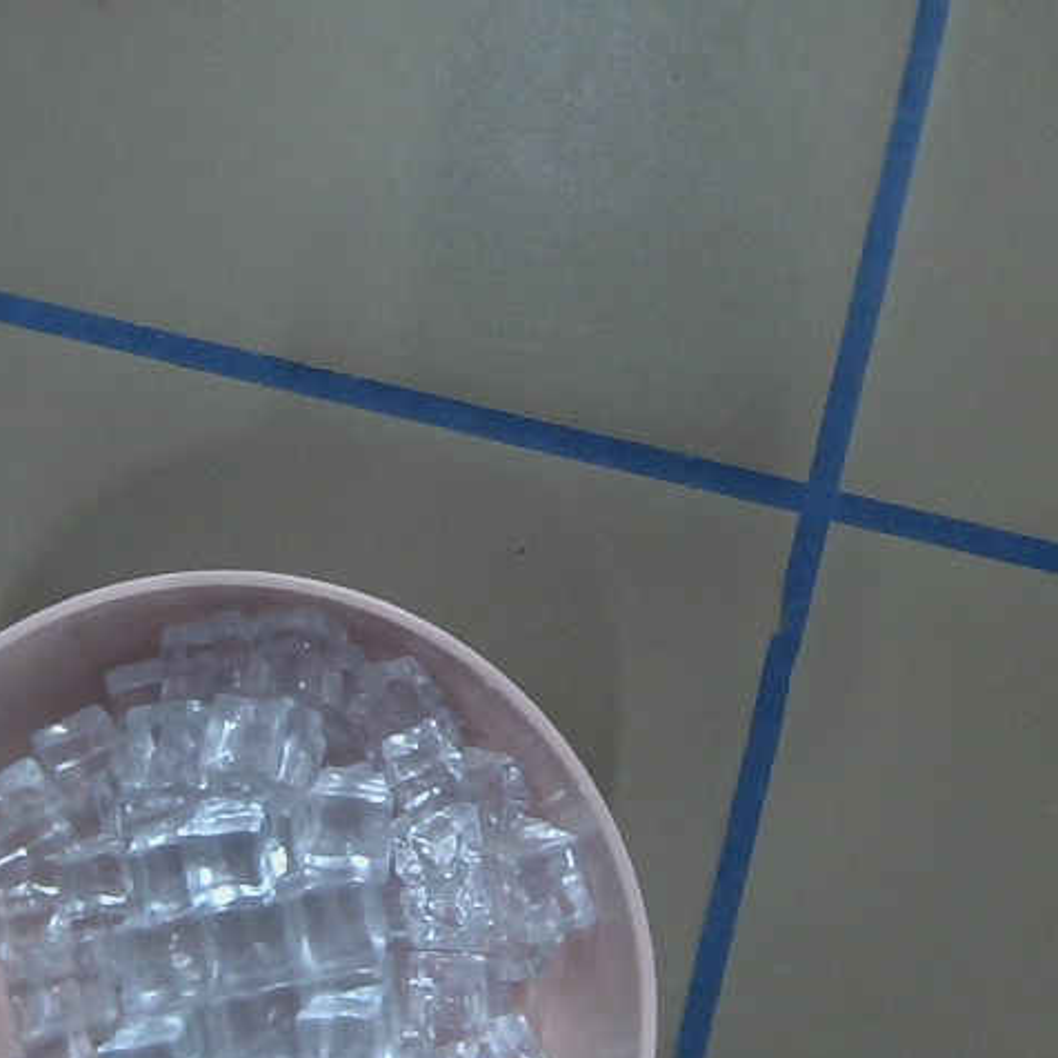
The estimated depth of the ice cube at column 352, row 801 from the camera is 0.276 m.
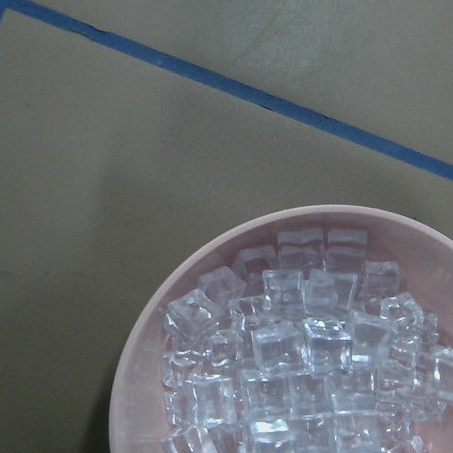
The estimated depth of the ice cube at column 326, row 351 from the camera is 0.238 m.
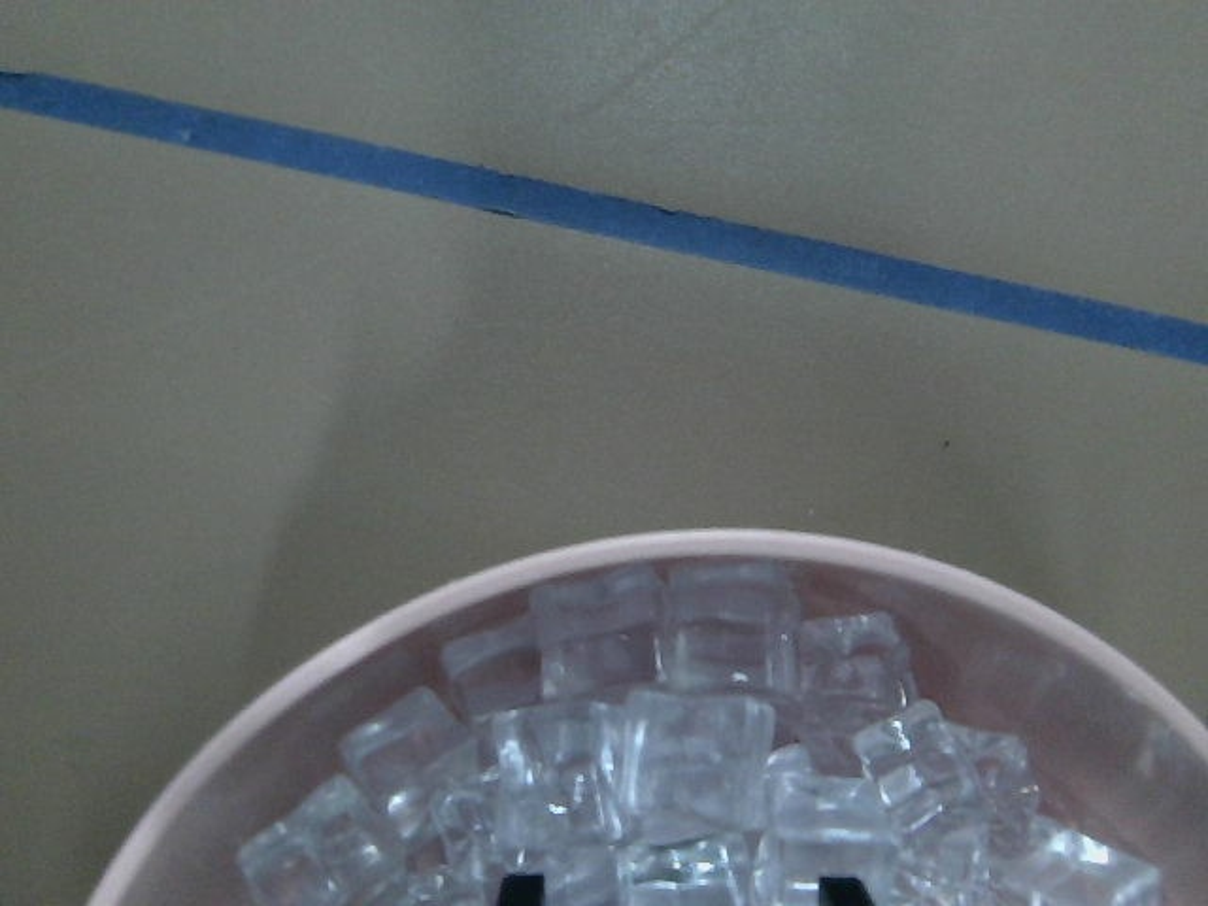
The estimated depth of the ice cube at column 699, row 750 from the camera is 0.160 m.
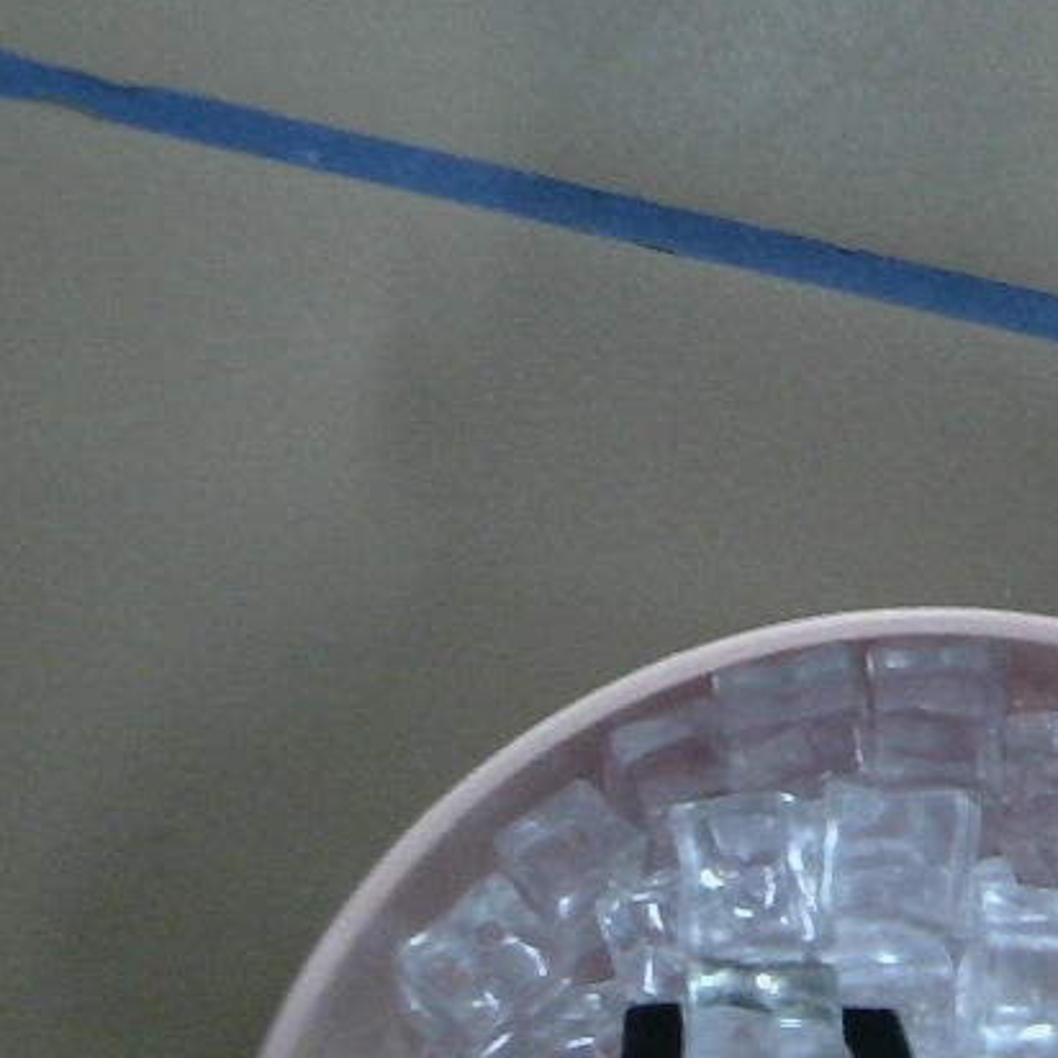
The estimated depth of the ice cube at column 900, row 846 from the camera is 0.201 m.
